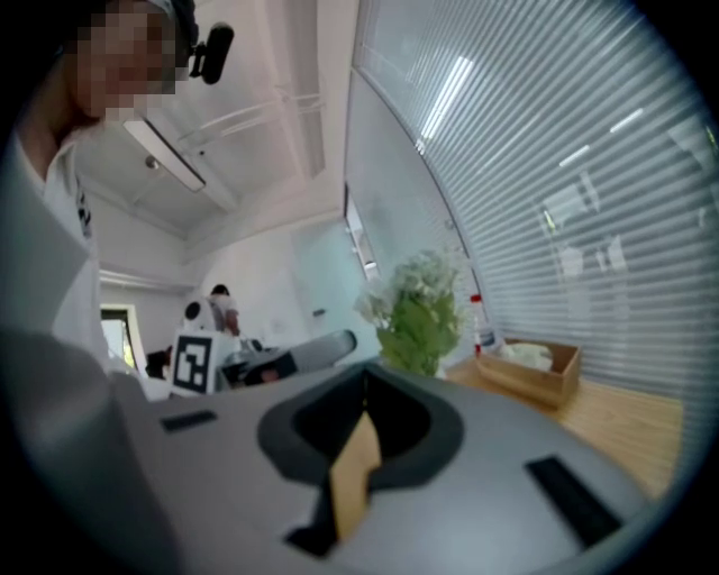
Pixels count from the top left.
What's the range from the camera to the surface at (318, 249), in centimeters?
The surface at (318, 249) is at a depth of 250.6 cm.
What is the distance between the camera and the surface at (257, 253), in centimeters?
The z-distance from the camera to the surface at (257, 253) is 243.7 cm.
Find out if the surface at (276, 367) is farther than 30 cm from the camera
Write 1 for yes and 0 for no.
0
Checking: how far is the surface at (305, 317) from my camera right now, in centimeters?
The surface at (305, 317) appears at a camera distance of 236.3 cm.
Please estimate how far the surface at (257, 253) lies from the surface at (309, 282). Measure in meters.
From the surface at (257, 253) to the surface at (309, 282) it is 1.011 m.
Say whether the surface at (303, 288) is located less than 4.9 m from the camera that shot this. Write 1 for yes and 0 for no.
1
